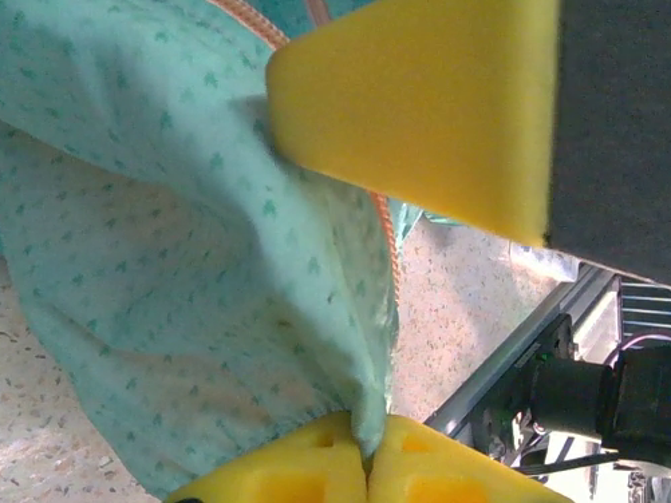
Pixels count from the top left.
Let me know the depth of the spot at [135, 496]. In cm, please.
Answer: about 19 cm
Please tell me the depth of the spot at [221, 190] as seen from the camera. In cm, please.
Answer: about 8 cm
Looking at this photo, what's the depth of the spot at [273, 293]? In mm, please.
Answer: about 82 mm
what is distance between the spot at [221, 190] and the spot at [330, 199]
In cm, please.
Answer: about 2 cm
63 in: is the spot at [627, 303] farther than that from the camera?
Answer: no
